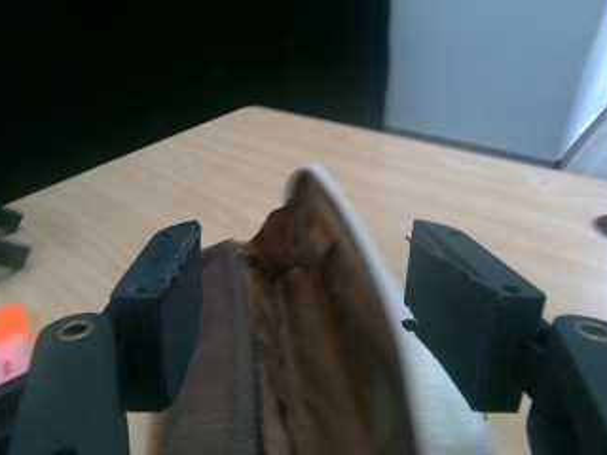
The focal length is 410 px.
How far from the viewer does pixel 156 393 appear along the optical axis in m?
0.070

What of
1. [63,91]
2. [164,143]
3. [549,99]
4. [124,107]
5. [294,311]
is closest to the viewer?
[294,311]

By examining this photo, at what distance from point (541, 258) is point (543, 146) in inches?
62.27

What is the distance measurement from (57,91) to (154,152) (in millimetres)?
266

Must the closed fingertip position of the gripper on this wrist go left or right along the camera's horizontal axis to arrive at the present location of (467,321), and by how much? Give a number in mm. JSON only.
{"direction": "right", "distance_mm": 30}

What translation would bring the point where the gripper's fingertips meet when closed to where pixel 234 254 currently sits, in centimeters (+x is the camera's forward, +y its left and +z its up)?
(15.6, 4.6, -1.2)

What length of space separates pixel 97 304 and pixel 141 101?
0.607 m

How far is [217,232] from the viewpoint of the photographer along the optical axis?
1.298 feet

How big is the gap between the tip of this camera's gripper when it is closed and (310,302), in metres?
0.189

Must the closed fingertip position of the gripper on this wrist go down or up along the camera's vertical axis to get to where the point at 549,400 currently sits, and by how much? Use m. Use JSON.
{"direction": "down", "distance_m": 0.021}

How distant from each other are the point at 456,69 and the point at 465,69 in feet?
0.118

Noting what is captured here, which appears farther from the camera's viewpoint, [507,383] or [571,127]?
[571,127]

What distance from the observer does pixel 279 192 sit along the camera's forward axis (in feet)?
1.485

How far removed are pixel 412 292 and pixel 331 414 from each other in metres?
0.153

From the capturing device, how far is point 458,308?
0.267ft

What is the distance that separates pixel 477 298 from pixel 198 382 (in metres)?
0.154

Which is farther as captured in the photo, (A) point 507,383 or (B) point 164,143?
(B) point 164,143

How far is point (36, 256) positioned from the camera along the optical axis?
1.245 feet

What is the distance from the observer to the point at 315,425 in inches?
8.68

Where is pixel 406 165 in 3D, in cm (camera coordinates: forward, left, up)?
(48.7, -11.8, 7.1)

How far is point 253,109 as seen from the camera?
70.7cm

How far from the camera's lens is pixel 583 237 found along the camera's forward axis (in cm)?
35.7

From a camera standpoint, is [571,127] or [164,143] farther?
[571,127]

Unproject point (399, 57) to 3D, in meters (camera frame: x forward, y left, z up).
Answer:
(1.830, -0.413, 0.740)

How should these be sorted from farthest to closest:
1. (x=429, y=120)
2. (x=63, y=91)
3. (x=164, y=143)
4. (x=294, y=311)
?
(x=429, y=120) > (x=63, y=91) > (x=164, y=143) > (x=294, y=311)

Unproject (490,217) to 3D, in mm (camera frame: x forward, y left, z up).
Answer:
(389, -169, 9)

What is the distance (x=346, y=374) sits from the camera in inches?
9.53
